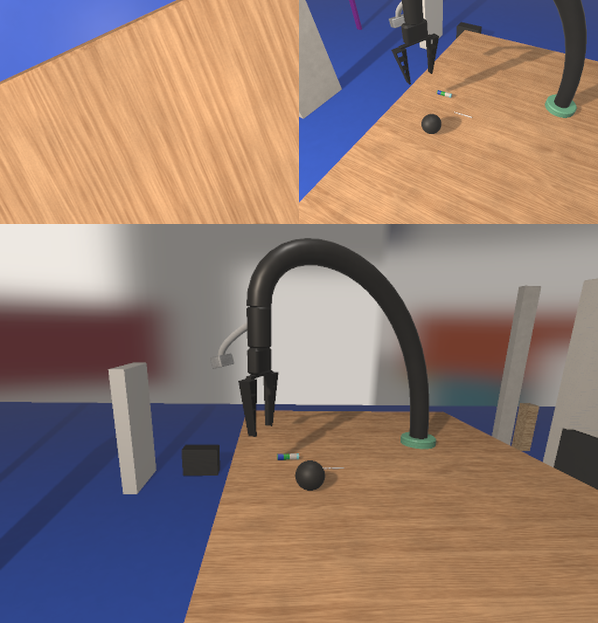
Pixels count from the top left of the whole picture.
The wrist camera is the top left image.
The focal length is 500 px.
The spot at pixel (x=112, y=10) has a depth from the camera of 101.3 centimeters.
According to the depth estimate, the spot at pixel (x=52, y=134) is 21.2 centimeters from the camera.
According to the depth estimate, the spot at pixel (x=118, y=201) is 22.1 centimeters from the camera.
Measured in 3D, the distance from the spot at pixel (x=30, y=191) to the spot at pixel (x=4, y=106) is 3.9 centimeters.
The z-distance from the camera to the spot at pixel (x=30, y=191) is 21.7 centimeters.
